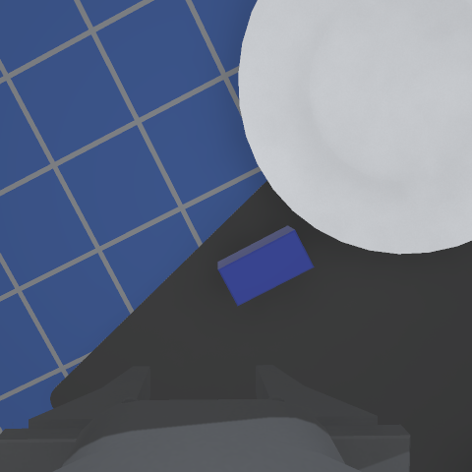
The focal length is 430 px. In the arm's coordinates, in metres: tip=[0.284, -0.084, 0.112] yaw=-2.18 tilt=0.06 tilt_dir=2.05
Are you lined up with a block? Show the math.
Block: pixel (265, 265)
Spot straight below the gripper: (207, 293)
Gap right in the image ≈ 0.033 m
Gap up in the image ≈ 0.023 m
Image right, in the arm's axes = (cos(yaw), sin(yaw)) = (cos(-2.18), sin(-2.18)) = (-0.572, -0.820)
Image up, in the arm's axes = (-sin(yaw), cos(yaw)) = (0.820, -0.572)
Move = gap right * image right + gap up * image up = 0.033 * (-0.572, -0.820) + 0.023 * (0.820, -0.572) = (0.000, -0.040) m
Target = tip + move = (0.284, -0.084) + (0.000, -0.040) = (0.284, -0.124) m
Distance to move = sqrt(0.000^2 + (-0.040)^2) = 0.040 m
Lined up (within 0.02 m)? 0.040 >= 0.02, so no
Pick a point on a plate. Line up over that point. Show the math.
Plate: pixel (386, 116)
Spot straight below the gripper: (207, 293)
Gap right in the image ≈ 0.104 m
Gap up in the image ≈ 0.106 m
Image right, in the arm's axes = (cos(yaw), sin(yaw)) = (cos(-2.18), sin(-2.18)) = (-0.572, -0.820)
Image up, in the arm's axes = (-sin(yaw), cos(yaw)) = (0.820, -0.572)
Move = gap right * image right + gap up * image up = 0.104 * (-0.572, -0.820) + 0.106 * (0.820, -0.572) = (0.027, -0.146) m
Target = tip + move = (0.284, -0.084) + (0.027, -0.146) = (0.311, -0.230) m
Distance to move = sqrt(0.027^2 + (-0.146)^2) = 0.148 m
Lined up to begin with (within 0.02 m)? 0.148 >= 0.02, so no
